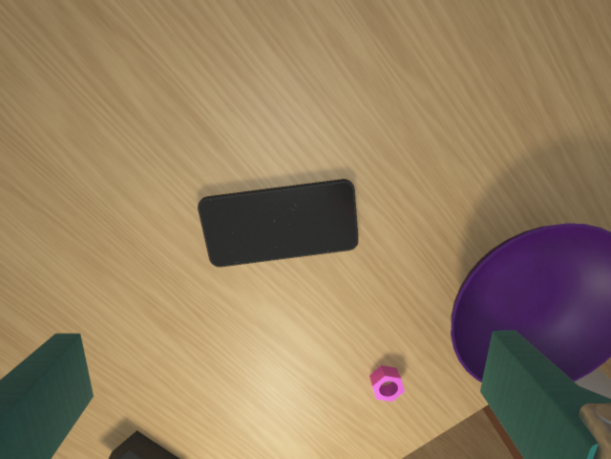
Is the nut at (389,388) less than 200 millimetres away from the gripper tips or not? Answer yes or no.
no
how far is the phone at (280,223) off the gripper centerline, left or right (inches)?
Roughly 0.4 inches left.
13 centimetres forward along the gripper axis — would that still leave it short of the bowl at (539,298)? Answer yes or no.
yes
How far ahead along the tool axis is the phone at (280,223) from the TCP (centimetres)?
Looks like 24.3 centimetres.
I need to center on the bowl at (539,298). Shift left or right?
Right, judging by the image.
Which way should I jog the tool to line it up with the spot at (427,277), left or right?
For the spot at (427,277), it's right.
